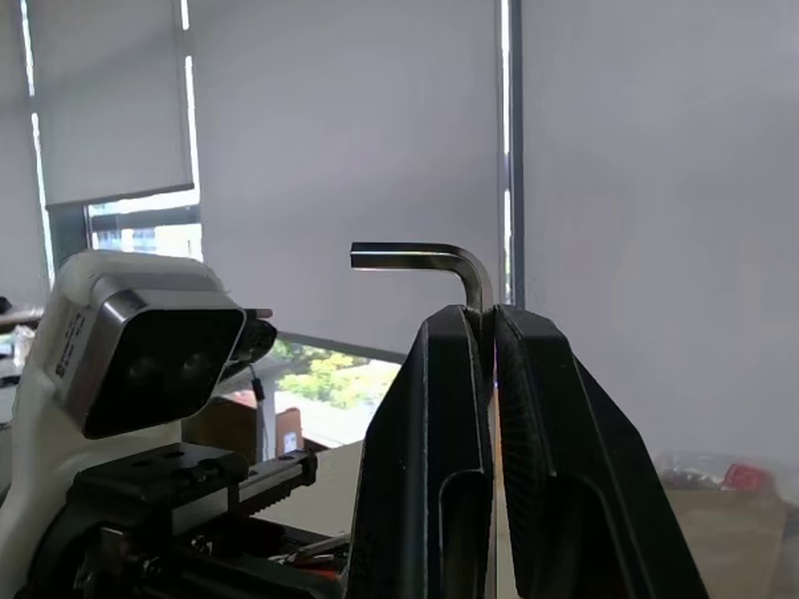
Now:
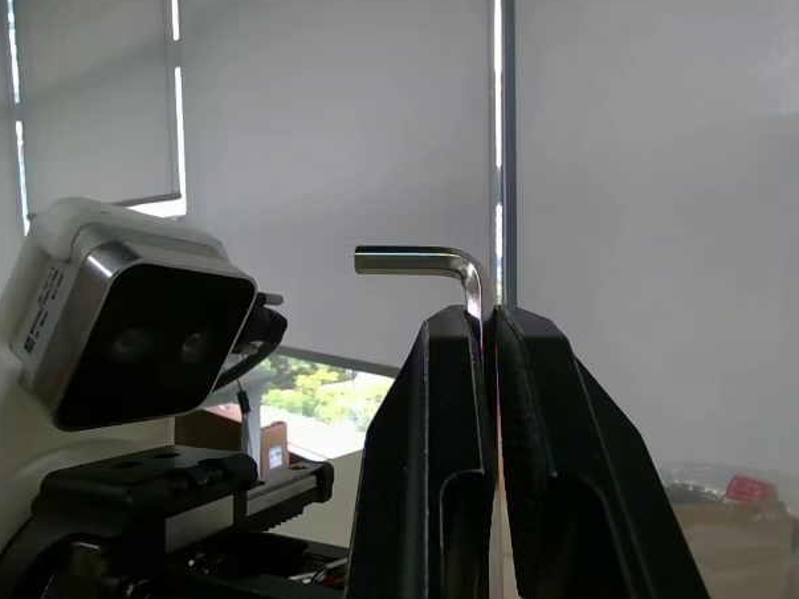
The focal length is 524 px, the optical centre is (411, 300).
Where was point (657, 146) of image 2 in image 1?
[662, 135]
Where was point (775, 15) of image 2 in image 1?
[783, 0]
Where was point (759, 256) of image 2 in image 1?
[763, 245]
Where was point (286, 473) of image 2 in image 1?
[277, 463]
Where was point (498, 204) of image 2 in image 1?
[506, 190]
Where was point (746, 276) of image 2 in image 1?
[750, 265]
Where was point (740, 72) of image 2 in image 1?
[746, 59]
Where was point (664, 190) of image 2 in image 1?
[669, 179]
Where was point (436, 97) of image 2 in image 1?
[442, 86]
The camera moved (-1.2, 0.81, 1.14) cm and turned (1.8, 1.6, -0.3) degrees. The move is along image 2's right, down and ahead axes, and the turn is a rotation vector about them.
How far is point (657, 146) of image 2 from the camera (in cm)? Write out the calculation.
Match in image 1: (662, 135)
Lens distortion: small
Without the rotation = (662, 135) rotated by (-1.8, -1.6, 0.3) degrees = (643, 156)
Parallax in x = 643 - 657 = -14 px
Pixels from centre = 643 - 411 = 232 px
Depth = (focal length * move right - pixels from centre * move ahead) / parallax = (524 * (-1.2) - 232 * 1.14) / (-14) = (-628.8 - 264.48) / (-14) = -893.28 / (-14) = 63.8 cm
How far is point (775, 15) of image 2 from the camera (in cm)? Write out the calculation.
Match in image 1: (783, 0)
Lens distortion: small
Without the rotation = (783, 0) rotated by (-1.8, -1.6, 0.3) degrees = (757, 29)
Parallax in x = 757 - 775 = -18 px
Pixels from centre = 757 - 411 = 346 px
Depth = (focal length * move right - pixels from centre * move ahead) / parallax = (524 * (-1.2) - 346 * 1.14) / (-18) = (-628.8 - 394.44) / (-18) = -1023.24 / (-18) = 56.8 cm
